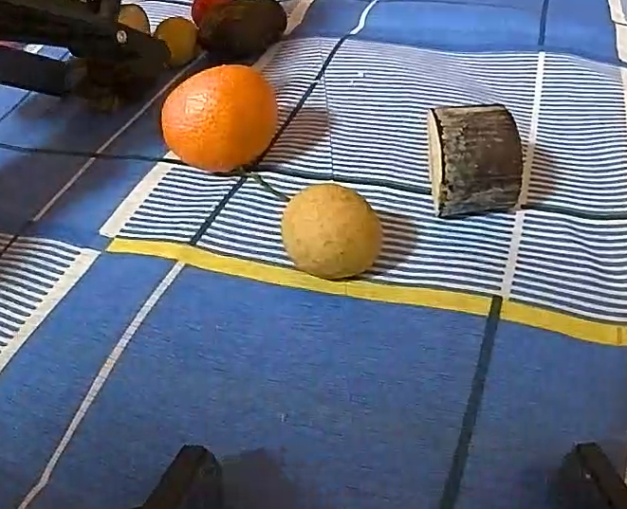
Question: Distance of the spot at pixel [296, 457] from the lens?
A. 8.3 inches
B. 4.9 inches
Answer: B

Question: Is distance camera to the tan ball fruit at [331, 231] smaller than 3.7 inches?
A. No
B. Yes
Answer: A

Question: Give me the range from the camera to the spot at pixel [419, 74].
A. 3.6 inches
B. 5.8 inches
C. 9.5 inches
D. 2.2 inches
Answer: C

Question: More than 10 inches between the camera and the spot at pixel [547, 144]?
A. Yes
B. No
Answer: B

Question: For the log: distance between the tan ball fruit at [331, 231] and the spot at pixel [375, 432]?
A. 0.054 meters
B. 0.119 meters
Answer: A

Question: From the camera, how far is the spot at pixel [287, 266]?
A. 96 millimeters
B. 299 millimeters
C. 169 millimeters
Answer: C

